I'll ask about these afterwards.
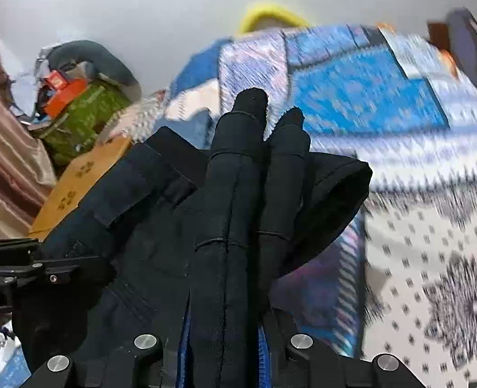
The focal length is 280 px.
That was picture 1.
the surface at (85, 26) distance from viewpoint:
1.354 m
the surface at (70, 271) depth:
0.146 m
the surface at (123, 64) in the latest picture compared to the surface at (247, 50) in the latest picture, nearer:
the surface at (247, 50) in the latest picture
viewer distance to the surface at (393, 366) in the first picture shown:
0.061 m
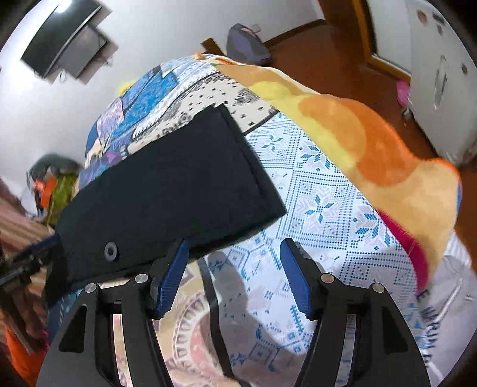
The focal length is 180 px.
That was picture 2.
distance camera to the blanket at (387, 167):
0.109 m
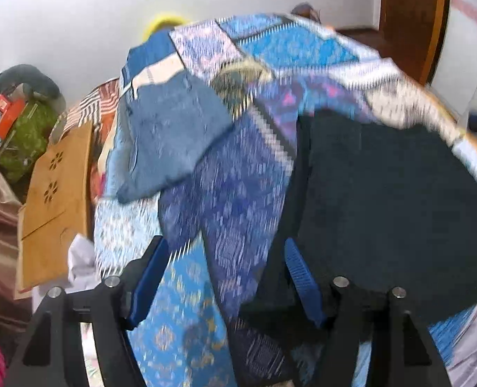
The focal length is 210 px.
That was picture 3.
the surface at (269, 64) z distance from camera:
0.392 m
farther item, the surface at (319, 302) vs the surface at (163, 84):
the surface at (163, 84)
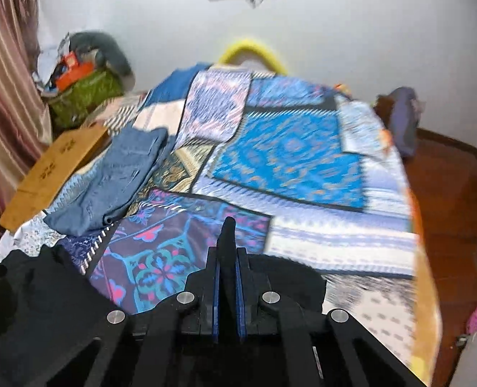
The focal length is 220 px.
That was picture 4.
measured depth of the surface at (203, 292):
0.080 m
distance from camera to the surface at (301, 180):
0.350 m
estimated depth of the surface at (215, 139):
0.436 m
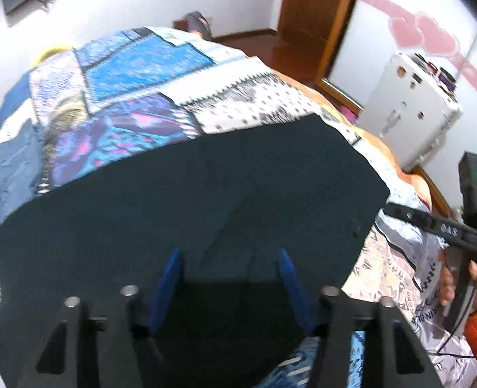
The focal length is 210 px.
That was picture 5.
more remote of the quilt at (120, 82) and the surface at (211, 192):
the quilt at (120, 82)
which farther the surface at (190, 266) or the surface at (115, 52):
the surface at (115, 52)
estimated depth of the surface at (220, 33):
1.481 m
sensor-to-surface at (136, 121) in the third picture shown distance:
0.440 m
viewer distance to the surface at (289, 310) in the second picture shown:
0.089 m
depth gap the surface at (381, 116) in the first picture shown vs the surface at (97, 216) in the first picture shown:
0.196 m
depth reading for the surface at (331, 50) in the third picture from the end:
0.422 m
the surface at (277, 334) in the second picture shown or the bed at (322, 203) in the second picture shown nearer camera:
the surface at (277, 334) in the second picture shown
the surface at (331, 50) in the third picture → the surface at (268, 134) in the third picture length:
0.387 m
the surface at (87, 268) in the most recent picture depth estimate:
0.107 m
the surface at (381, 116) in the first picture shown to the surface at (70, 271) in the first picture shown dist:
0.414 m
